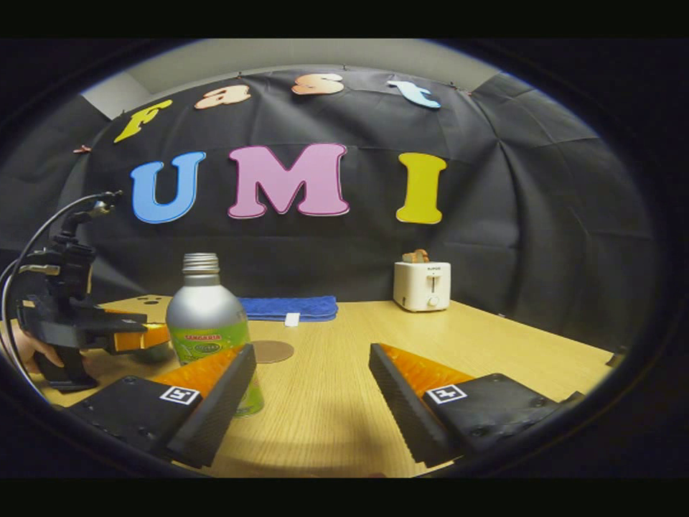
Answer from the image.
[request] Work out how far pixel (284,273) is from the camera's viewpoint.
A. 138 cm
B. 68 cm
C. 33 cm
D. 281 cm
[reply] B. 68 cm
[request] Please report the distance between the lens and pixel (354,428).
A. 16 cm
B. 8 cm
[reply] A. 16 cm
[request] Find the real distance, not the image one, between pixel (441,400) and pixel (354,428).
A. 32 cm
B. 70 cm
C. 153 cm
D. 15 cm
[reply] D. 15 cm
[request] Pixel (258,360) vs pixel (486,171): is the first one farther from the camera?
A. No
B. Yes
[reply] A. No
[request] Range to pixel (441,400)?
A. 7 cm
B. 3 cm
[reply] A. 7 cm
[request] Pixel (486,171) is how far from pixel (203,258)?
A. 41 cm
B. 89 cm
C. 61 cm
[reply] B. 89 cm
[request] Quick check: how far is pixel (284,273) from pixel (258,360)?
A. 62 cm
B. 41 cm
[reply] B. 41 cm
